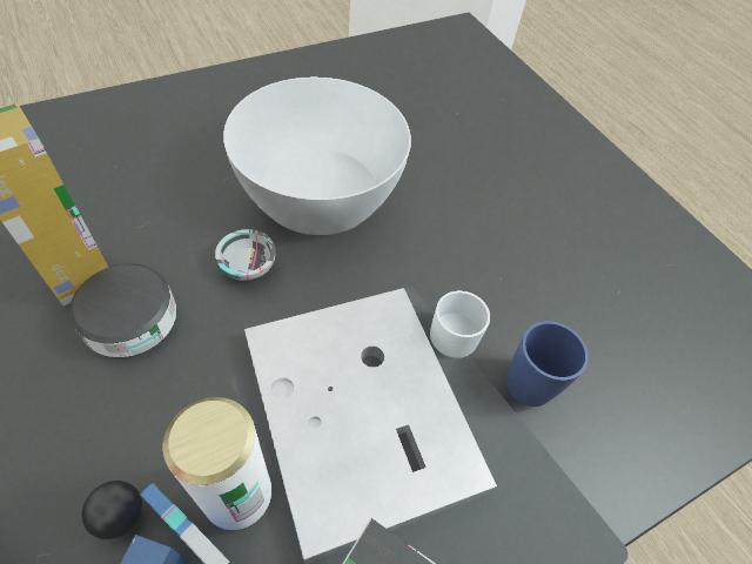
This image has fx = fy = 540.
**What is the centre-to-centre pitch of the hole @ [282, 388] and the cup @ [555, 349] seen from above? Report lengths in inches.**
~8.9 inches

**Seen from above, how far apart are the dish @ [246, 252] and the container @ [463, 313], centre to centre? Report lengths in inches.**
~8.8 inches

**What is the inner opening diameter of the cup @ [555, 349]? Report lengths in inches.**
~2.0 inches

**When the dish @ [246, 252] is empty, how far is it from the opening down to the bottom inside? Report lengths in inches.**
~0.7 inches

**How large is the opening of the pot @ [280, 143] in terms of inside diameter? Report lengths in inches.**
~7.4 inches

